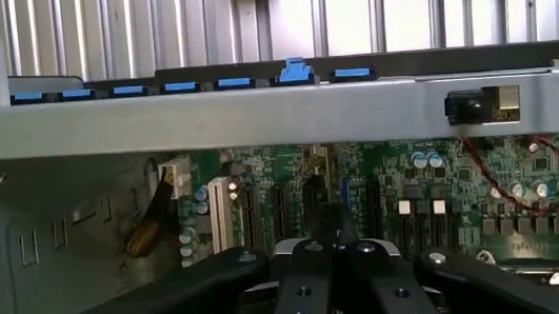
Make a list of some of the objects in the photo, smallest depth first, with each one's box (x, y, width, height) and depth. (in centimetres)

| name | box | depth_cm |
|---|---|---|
| black intrusion switch | [444, 90, 49, 35] | 11.3 |
| blue plastic clip | [334, 67, 38, 11] | 13.9 |
| blue plastic clip | [218, 78, 33, 11] | 14.6 |
| blue plastic clip | [163, 82, 34, 11] | 14.9 |
| blue plastic clip | [113, 85, 33, 11] | 15.0 |
| blue plastic clip | [61, 89, 34, 10] | 15.3 |
| blue plastic clip | [277, 58, 36, 26] | 15.4 |
| blue plastic clip | [13, 92, 31, 9] | 15.5 |

